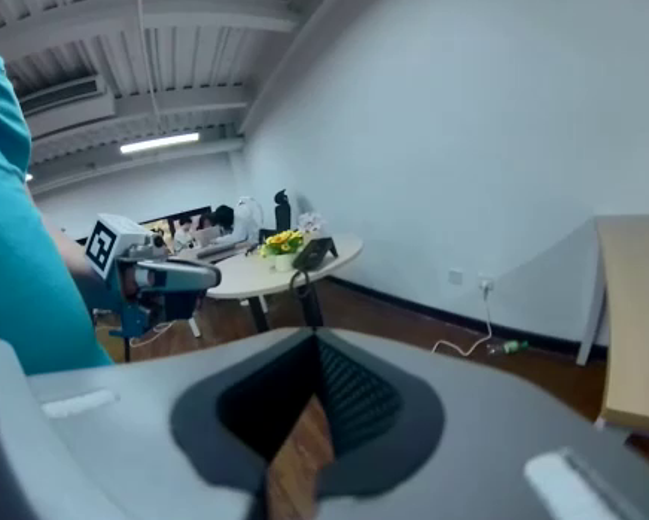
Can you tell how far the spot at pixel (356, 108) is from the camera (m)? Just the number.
1.370
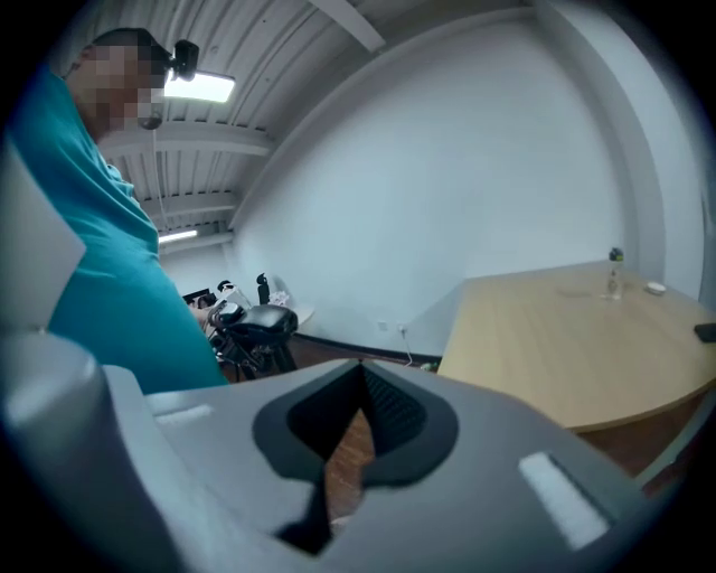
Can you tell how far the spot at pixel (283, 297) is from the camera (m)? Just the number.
1.360
